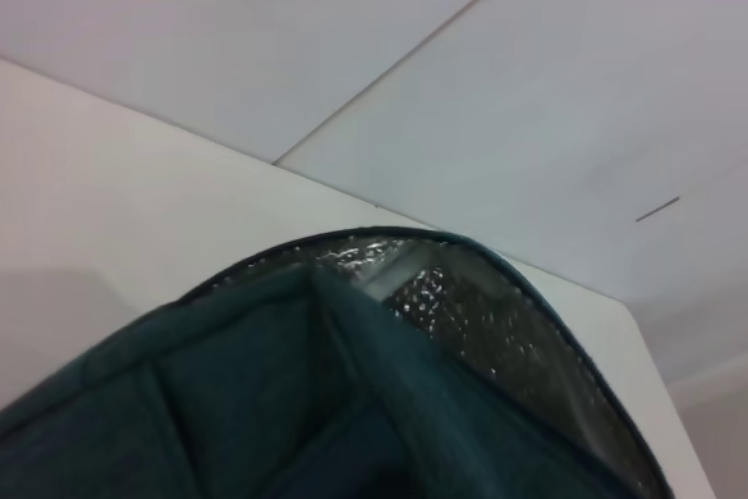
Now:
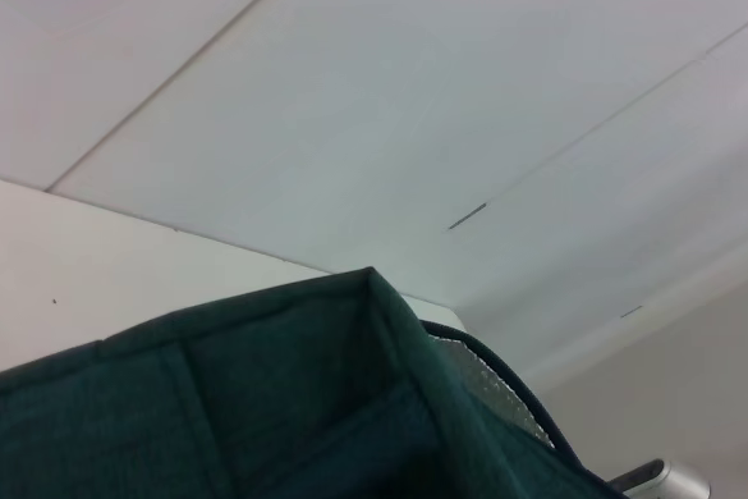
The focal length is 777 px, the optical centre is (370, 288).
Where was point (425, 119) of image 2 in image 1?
[629, 109]
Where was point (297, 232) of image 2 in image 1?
[484, 215]
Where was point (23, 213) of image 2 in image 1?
[252, 183]
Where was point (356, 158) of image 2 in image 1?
[553, 145]
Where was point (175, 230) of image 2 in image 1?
[373, 207]
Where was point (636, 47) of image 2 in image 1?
out of view
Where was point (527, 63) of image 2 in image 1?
[746, 55]
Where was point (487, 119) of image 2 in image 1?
[695, 111]
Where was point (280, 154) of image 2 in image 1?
[481, 138]
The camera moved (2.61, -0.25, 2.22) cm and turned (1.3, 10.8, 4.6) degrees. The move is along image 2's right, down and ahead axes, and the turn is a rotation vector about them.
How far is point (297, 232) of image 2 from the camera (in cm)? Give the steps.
Same point in image 1: (484, 215)
Lens distortion: small
Corrected for the turn = (484, 215) rotated by (-1.3, -10.8, -4.6) degrees = (331, 230)
Parallax in x = 331 − 297 = 34 px
Pixels from centre = 331 − 370 = -39 px
Depth = (focal length × move right − pixels from centre × move ahead) / parallax = (777 × 2.61 − (-39) × 2.22) / 34 = (2027.97 − (-86.58)) / 34 = 2114.55 / 34 = 62.2 cm
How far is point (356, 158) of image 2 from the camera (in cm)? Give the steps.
Same point in image 1: (553, 145)
Lens distortion: small
Corrected for the turn = (553, 145) rotated by (-1.3, -10.8, -4.6) degrees = (392, 158)
Parallax in x = 392 − 356 = 36 px
Pixels from centre = 392 − 370 = 22 px
Depth = (focal length × move right − pixels from centre × move ahead) / parallax = (777 × 2.61 − 22 × 2.22) / 36 = (2027.97 − 48.84) / 36 = 1979.13 / 36 = 55.0 cm
